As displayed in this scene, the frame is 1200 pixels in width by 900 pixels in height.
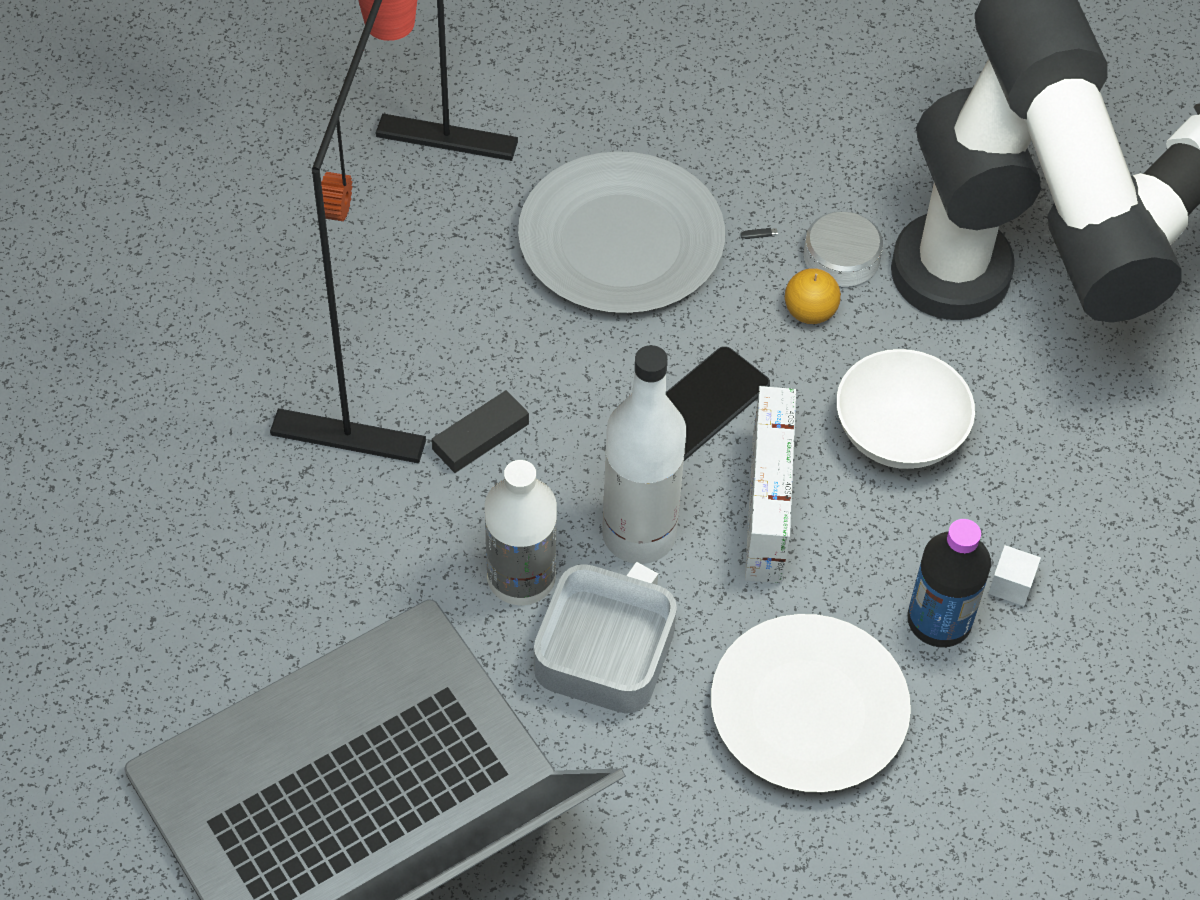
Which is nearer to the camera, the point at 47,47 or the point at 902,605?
the point at 902,605

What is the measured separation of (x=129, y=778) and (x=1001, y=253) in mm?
1085

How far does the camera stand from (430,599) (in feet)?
7.589

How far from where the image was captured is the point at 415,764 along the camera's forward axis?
86.55 inches

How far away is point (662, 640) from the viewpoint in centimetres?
224.0

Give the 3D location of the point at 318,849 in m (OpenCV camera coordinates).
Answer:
(-0.261, 0.371, 2.148)

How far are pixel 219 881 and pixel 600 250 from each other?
83.2 centimetres

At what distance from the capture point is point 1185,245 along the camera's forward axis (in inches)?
101.91

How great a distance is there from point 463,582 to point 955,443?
0.528 metres

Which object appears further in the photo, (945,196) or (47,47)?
(47,47)

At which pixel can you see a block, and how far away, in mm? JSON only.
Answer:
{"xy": [480, 431], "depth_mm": 2402}

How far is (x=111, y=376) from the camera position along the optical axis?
8.059 feet

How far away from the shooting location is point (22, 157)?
8.605ft

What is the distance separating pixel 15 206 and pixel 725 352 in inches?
31.94

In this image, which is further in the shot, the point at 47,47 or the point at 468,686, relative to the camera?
the point at 47,47

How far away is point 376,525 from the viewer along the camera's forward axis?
7.743 ft

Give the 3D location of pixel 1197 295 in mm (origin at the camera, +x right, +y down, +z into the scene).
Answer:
(659, -170, 2549)

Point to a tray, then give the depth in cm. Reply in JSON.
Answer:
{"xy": [604, 638], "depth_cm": 228.9}

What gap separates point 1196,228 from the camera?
2.603 meters
